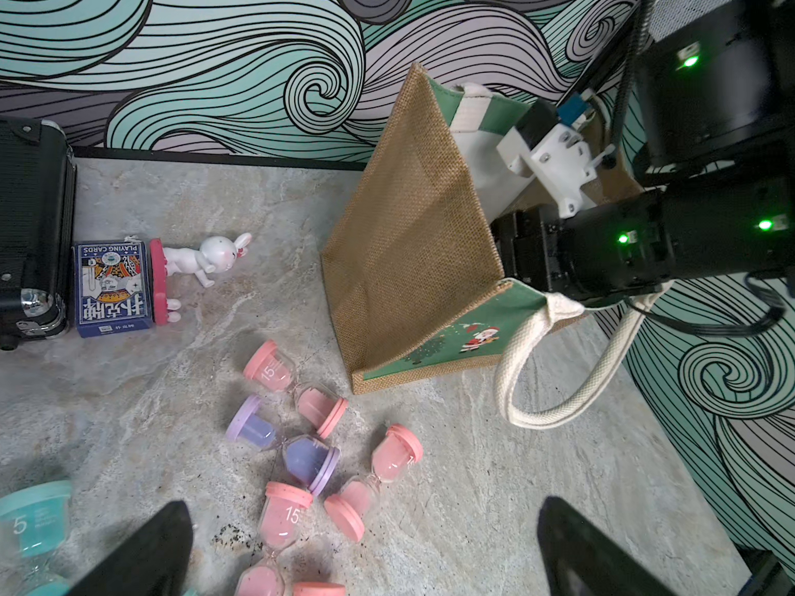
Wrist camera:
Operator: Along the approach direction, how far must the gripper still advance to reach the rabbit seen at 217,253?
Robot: Around 29.7 cm.
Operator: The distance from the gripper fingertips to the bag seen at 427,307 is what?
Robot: Around 18.8 cm.
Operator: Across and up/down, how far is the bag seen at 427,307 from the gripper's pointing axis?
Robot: Right by 5.0 cm, then down by 3.0 cm.
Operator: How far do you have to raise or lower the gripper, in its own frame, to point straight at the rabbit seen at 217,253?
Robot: Down by 2.7 cm.
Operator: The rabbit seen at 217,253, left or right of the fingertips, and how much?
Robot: Left by 15.6 cm.
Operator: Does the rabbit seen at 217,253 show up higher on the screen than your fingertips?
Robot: Yes.
